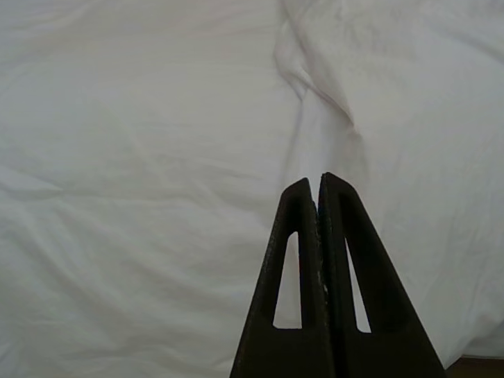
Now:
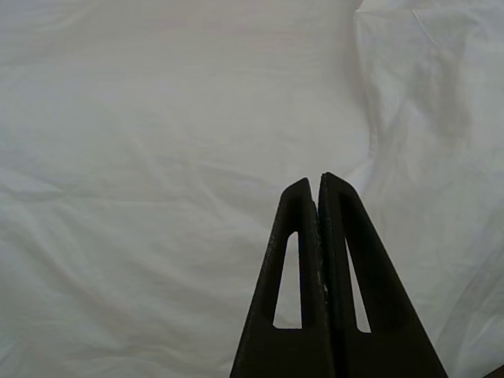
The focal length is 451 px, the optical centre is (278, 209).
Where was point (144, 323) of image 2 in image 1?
[141, 322]
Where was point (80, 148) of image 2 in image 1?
[77, 146]
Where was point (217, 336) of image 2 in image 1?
[215, 335]
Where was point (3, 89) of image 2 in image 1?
[0, 87]
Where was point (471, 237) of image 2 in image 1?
[469, 236]
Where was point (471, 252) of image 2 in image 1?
[469, 251]
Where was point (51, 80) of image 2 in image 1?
[48, 78]
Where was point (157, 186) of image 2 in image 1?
[154, 184]
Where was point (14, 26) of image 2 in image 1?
[12, 24]
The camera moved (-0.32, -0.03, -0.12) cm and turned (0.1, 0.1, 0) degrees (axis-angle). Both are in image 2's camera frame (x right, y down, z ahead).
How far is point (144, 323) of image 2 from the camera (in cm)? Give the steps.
Same point in image 1: (141, 322)
Lens distortion: small
With the camera's turn undone = (141, 322) rotated by (-0.1, -0.1, 0) degrees = (140, 323)
Disparity in x = 140 − 144 = -4 px, too small to triangulate
Depth ≈ 44.0 cm
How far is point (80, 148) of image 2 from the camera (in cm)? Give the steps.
Same point in image 1: (77, 146)
Lens distortion: small
With the camera's turn undone = (77, 146) rotated by (-0.1, -0.1, 0) degrees = (76, 147)
Disparity in x = 76 − 80 = -4 px, too small to triangulate
Depth ≈ 42.7 cm
